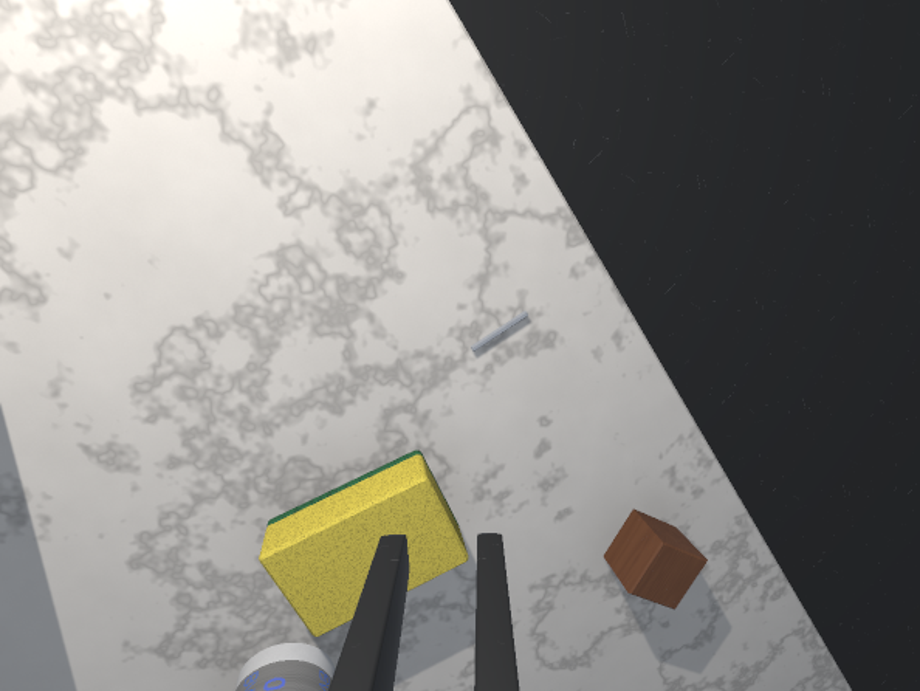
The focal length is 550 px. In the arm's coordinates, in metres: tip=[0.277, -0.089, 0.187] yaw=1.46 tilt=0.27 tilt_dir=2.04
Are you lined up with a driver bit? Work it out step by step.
Driver bit: pixel (499, 330)
Where the gripper would land: (385, 321)
Gap right in the image ≈ 0.067 m
Gap up in the image ≈ -0.010 m
Image right, in the arm's axes = (cos(yaw), sin(yaw)) = (cos(1.46), sin(1.46)) = (0.111, 0.994)
Image up, in the arm's axes = (-sin(yaw), cos(yaw)) = (-0.994, 0.111)
Move = gap right · image right + gap up · image up = 0.067 · (0.111, 0.994) + (-0.010) · (-0.994, 0.111) = (0.017, 0.065) m
Target = tip + move = (0.277, -0.089) + (0.017, 0.065) = (0.294, -0.024) m
Distance to move = √(0.017² + 0.065²) = 0.067 m
Lined up (within 0.02 m)? 0.067 ≥ 0.02, so no
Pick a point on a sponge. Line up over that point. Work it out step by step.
Sponge: pixel (346, 536)
Where the gripper would land: (385, 321)
Gap right in the image ≈ -0.032 m
Gap up in the image ≈ -0.116 m
Image right, in the arm's axes = (cos(yaw), sin(yaw)) = (cos(1.46), sin(1.46)) = (0.111, 0.994)
Image up, in the arm's axes = (-sin(yaw), cos(yaw)) = (-0.994, 0.111)
Move = gap right · image right + gap up · image up = -0.032 · (0.111, 0.994) + (-0.116) · (-0.994, 0.111) = (0.112, -0.045) m
Target = tip + move = (0.277, -0.089) + (0.112, -0.045) = (0.389, -0.134) m
Distance to move = √(0.112² + (-0.045)²) = 0.121 m
Lined up already (within 0.02 m)? 0.121 ≥ 0.02, so no
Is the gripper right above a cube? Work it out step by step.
Cube: pixel (654, 560)
Where the gripper would land: (385, 321)
Gap right in the image ≈ 0.165 m
Gap up in the image ≈ -0.165 m
Image right, in the arm's axes = (cos(yaw), sin(yaw)) = (cos(1.46), sin(1.46)) = (0.111, 0.994)
Image up, in the arm's axes = (-sin(yaw), cos(yaw)) = (-0.994, 0.111)
Move = gap right · image right + gap up · image up = 0.165 · (0.111, 0.994) + (-0.165) · (-0.994, 0.111) = (0.182, 0.146) m
Target = tip + move = (0.277, -0.089) + (0.182, 0.146) = (0.459, 0.057) m
Distance to move = √(0.182² + 0.146²) = 0.233 m
Lined up (within 0.02 m)? 0.233 ≥ 0.02, so no
